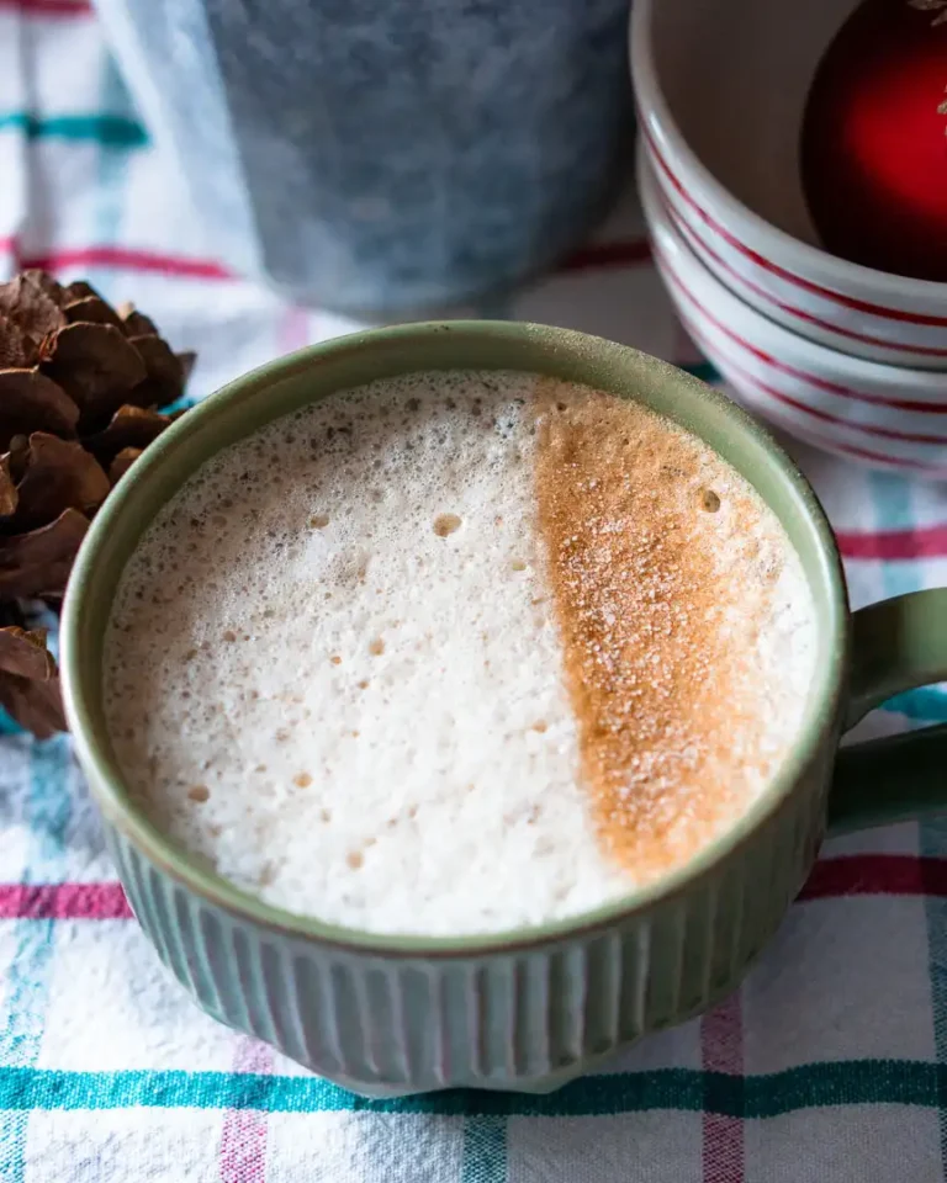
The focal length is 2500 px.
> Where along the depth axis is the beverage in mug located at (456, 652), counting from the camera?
33.0 cm
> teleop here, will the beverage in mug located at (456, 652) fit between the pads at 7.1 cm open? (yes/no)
No
